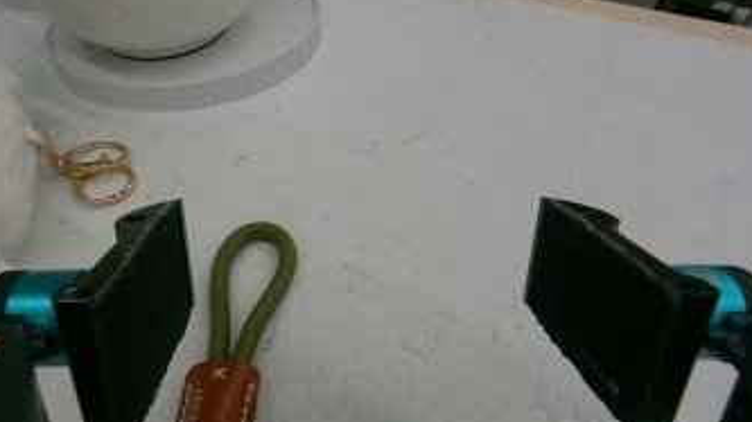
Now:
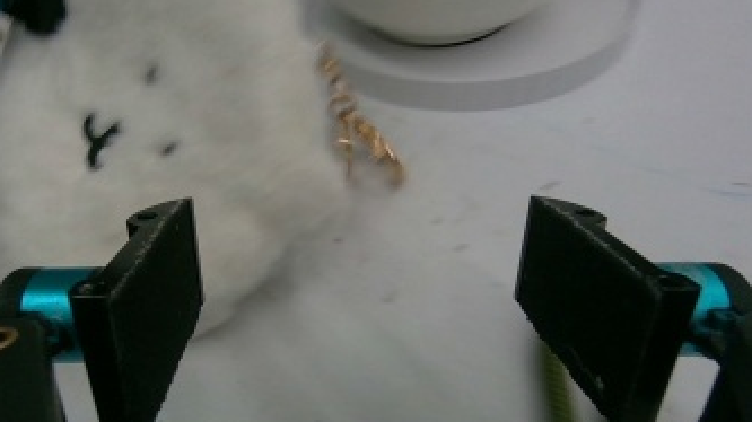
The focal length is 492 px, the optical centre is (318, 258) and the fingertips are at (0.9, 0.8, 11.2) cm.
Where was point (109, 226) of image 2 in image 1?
out of view
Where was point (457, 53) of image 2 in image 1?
[179, 62]
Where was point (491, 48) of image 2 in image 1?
[206, 56]
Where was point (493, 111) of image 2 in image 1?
[209, 107]
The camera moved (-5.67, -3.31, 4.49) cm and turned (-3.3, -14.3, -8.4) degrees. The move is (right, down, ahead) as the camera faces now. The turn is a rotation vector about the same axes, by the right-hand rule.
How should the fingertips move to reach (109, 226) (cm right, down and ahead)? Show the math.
Same point in image 1: out of view, so can't triangulate
Depth by eye ≈ 18.3 cm
Right of the camera = (x - centre x) · depth / focal length = (109 - 318) · 18.3 / 492 = -7.8 cm
Down from the camera = (y - centre y) · depth / focal length = (226 - 258) · 18.3 / 492 = -1.2 cm
From the fingertips = (right, down, depth) - fingertips = (-7.8, -1.2, 18.3) - (0.9, 0.8, 11.2) = (-8.7, -2.0, 7.1) cm
Between the fingers? no
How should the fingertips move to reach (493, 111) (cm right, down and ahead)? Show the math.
Same point in image 1: (209, 107)
Lens distortion: small
With the camera's turn undone = (209, 107) rotated by (3.3, 14.3, 8.4) degrees = (357, 73)
Disparity in x = 357 - 493 = -136 px
Pixels from centre = 357 - 318 = 39 px
Depth = (focal length · move right - pixels from centre · move ahead) / disparity = (492 · (-5.67) - 39 · 4.49) / (-136) = (-2789.64 - 175.11) / (-136) = -2964.75 / (-136) = 21.8 cm
Right of the camera = (x - centre x) · depth / focal length = (493 - 318) · 21.8 / 492 = 7.8 cm
Down from the camera = (y - centre y) · depth / focal length = (111 - 258) · 21.8 / 492 = -6.5 cm
From the fingertips = (right, down, depth) - fingertips = (7.8, -6.5, 21.8) - (0.9, 0.8, 11.2) = (6.9, -7.3, 10.6) cm
Between the fingers? no
